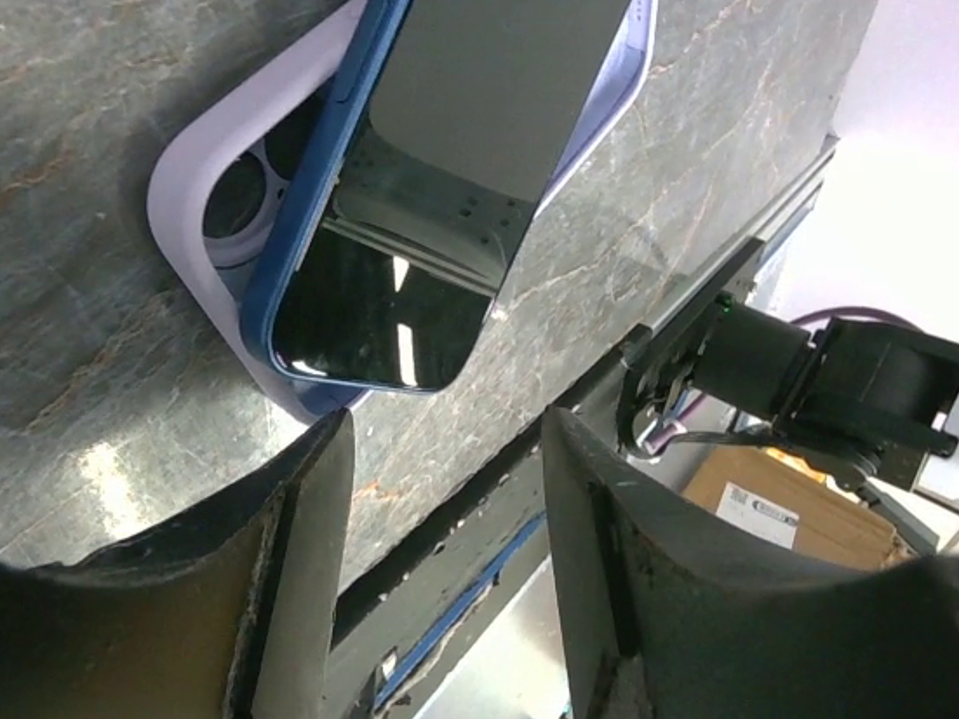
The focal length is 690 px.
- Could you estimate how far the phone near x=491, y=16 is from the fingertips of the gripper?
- From the end effector fingertips to the phone near x=491, y=16 it is 8.2 cm.
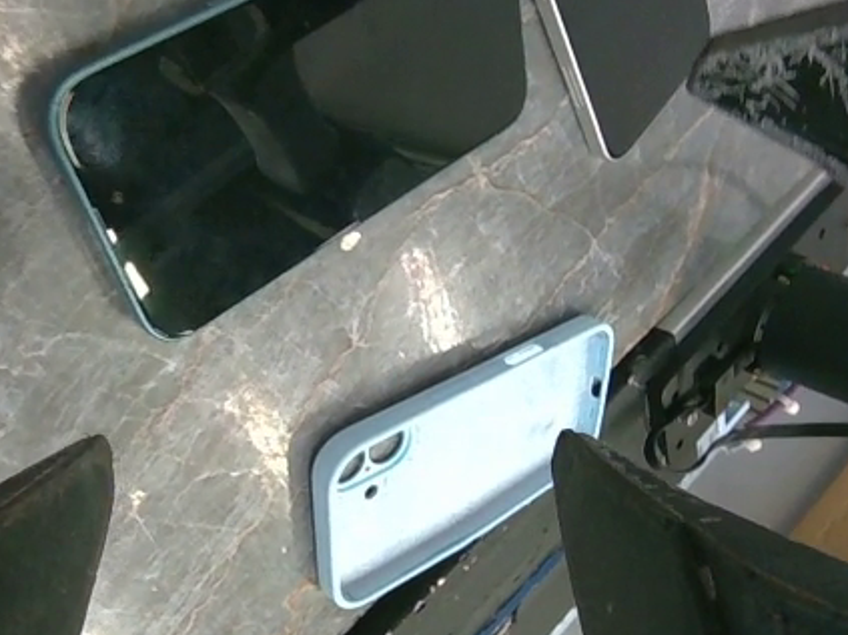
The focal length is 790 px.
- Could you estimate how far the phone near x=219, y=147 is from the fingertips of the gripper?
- From the end effector fingertips to the phone near x=219, y=147 it is 8.4 cm.
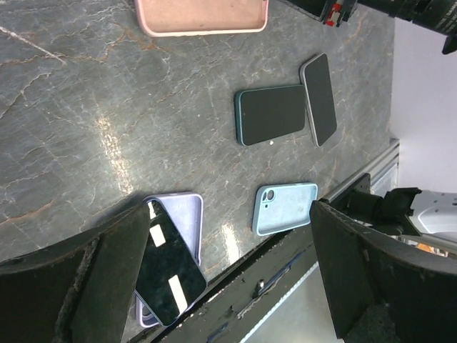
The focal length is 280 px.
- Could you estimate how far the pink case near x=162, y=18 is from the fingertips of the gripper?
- From the end effector fingertips to the pink case near x=162, y=18 it is 21.9 cm.
